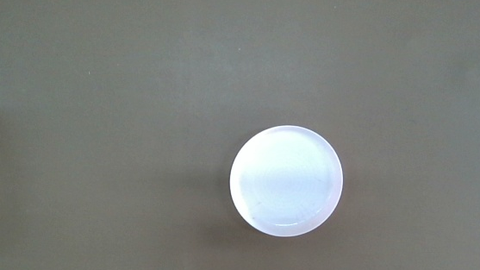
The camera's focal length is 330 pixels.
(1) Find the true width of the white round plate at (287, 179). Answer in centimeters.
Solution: 18.5 cm.
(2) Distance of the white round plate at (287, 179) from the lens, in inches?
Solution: 22.1 in.
